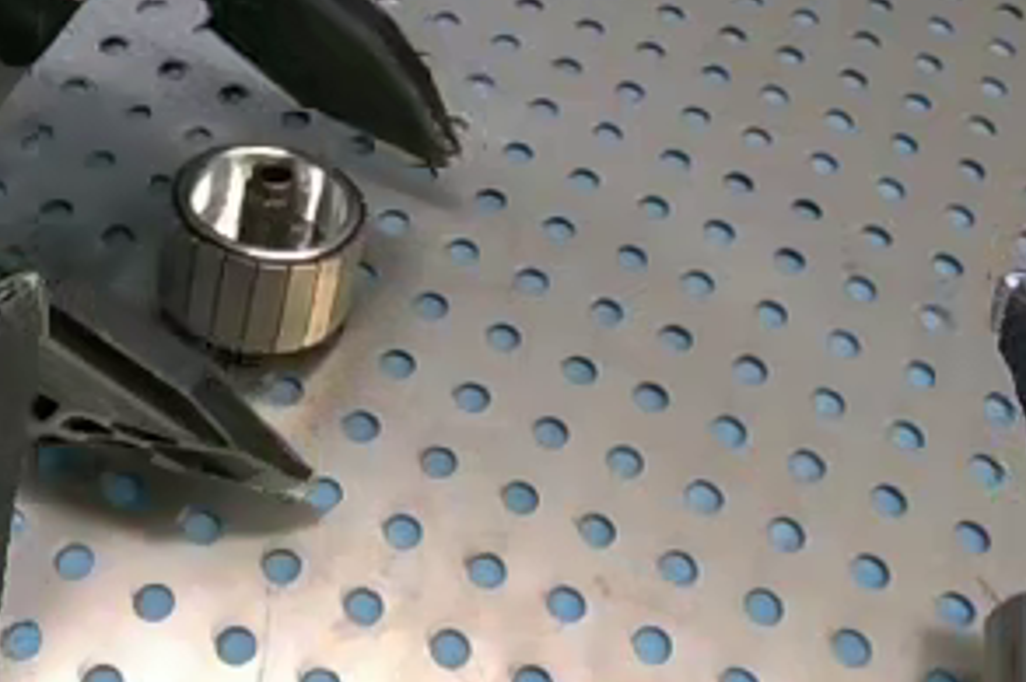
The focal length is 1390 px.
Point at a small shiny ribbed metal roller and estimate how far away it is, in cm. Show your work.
Position in the image: (260, 257)
Edge pixels: (245, 358), (279, 148)
Size in pixels = sqrt((279 - 245)^2 + (358 - 148)^2) = 213 px
Real size: about 3.7 cm
Depth = focal length * real size / size in pixels = 1390 * 3.7 / 213 = 24.1 cm
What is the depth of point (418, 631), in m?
0.216
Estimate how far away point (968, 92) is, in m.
0.310
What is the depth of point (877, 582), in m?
0.231
